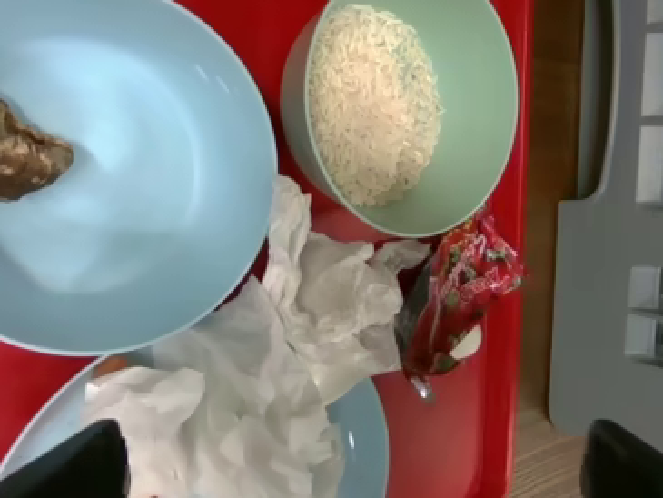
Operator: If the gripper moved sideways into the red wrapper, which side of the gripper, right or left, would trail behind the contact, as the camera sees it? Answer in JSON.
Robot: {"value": "left"}
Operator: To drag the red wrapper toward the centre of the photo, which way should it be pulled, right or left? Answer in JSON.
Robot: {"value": "left"}
